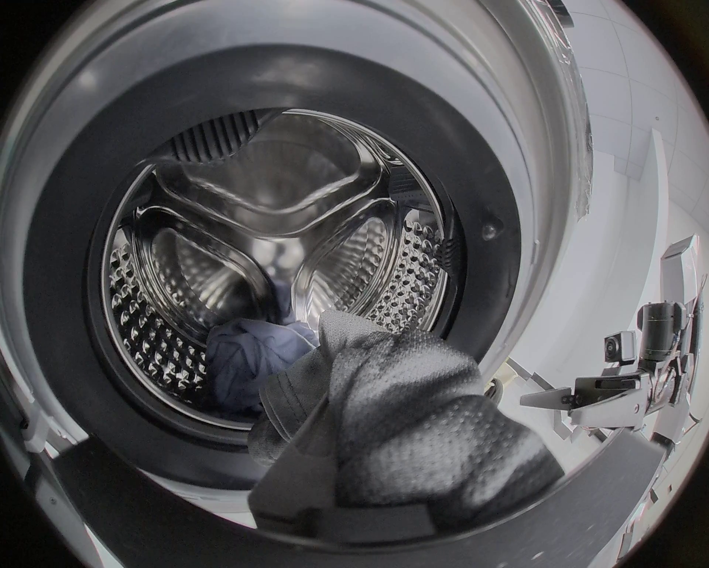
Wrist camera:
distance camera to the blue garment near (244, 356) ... 23.3 centimeters
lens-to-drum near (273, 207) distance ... 27.4 centimeters
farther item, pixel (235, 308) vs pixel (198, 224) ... Pixel (235, 308)
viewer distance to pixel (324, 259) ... 35.4 centimeters
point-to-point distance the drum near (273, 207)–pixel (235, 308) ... 20.2 centimeters
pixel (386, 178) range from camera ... 34.9 centimeters
